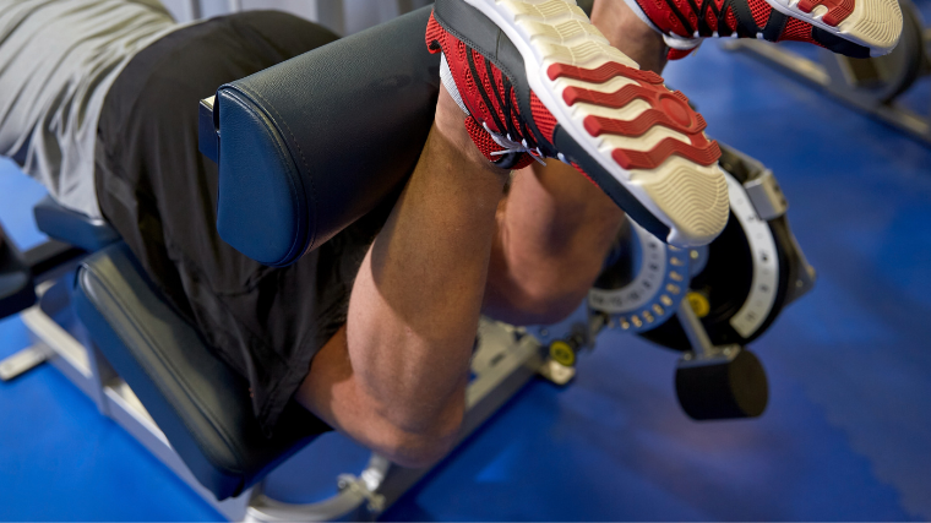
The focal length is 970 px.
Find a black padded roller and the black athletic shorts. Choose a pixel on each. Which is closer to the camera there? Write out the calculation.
Black padded roller: pixel (322, 137), depth: about 79.2 cm
Black athletic shorts: pixel (188, 206), depth: about 105.1 cm
Depths: 79.2 < 105.1
Answer: black padded roller
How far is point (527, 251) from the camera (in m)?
1.078
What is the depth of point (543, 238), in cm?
106.2
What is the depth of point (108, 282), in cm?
108.4
